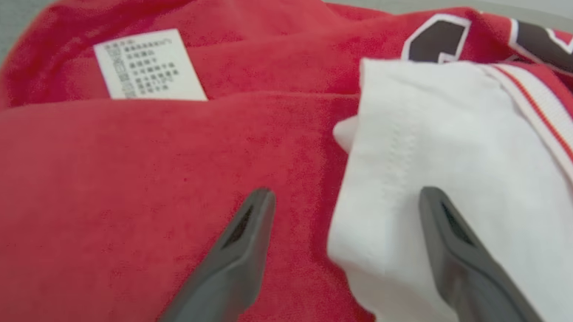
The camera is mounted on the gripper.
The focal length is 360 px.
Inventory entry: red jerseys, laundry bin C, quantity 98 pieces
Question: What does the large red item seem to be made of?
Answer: Soft cloth

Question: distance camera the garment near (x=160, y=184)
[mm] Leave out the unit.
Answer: 104

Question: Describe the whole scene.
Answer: Red and white pieces of fabric, which look like clothing, lie piled together and fill most of the view. A white label with printed characters shows at the upper left, and part of a black and white print shows at the upper right. Two dark gripper fingers reach in from the bottom edge.

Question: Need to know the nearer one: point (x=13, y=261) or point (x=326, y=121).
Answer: point (x=13, y=261)

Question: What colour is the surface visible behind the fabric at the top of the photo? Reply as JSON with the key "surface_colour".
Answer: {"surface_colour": "grey"}

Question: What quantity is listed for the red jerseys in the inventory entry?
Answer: The entry lists 98 pieces.

